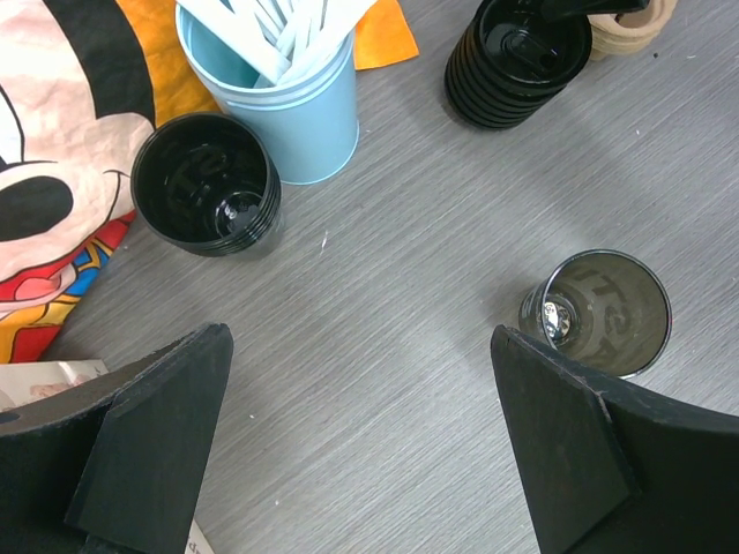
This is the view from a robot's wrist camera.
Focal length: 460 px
Which side of the blue cup at (304, 120) are the gripper jaws on in the image, right or left? Right
To move the blue cup at (304, 120) onto the spot where the black cup at (206, 187) is, which way and how far in camera left/right, up/down and forward/back? Answer in centimetres. Round it. Left by 9 cm, down by 3 cm and forward by 6 cm
